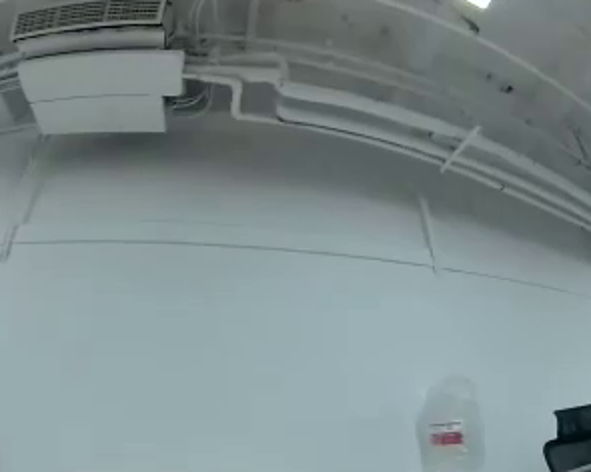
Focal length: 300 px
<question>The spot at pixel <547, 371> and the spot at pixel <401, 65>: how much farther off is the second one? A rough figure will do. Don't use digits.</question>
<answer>Sixty-one centimetres</answer>
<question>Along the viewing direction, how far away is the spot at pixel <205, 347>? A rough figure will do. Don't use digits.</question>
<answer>One hundred twenty-six centimetres</answer>
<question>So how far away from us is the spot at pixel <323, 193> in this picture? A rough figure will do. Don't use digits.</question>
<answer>One hundred ninety-nine centimetres</answer>
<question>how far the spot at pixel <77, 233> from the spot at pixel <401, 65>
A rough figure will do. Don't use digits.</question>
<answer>Two hundred thirty-three centimetres</answer>
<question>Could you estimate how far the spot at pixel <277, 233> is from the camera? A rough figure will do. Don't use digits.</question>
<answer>One hundred seventy-two centimetres</answer>
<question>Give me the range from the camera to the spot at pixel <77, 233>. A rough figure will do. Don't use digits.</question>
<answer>One hundred fifty-one centimetres</answer>
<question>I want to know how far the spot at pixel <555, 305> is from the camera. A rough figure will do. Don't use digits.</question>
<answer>One hundred ninety-four centimetres</answer>
